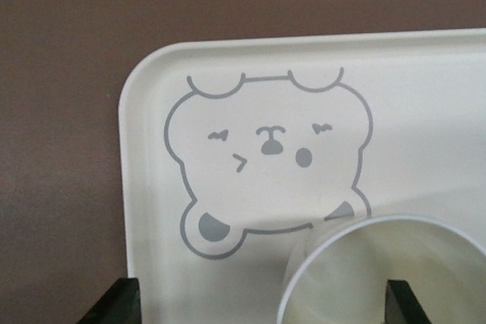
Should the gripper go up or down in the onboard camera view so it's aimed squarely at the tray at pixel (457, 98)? Up
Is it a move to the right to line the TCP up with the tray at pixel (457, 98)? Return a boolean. True
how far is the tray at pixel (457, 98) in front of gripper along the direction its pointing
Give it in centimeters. 6.0 centimetres
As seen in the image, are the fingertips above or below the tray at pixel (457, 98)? Below
